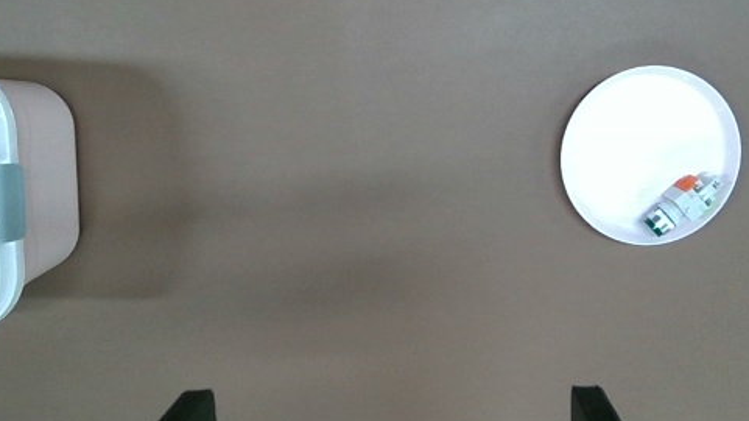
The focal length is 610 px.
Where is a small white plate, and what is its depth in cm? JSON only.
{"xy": [653, 127], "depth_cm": 62.2}
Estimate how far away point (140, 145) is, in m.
0.639
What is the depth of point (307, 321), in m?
0.667
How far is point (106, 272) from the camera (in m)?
0.662
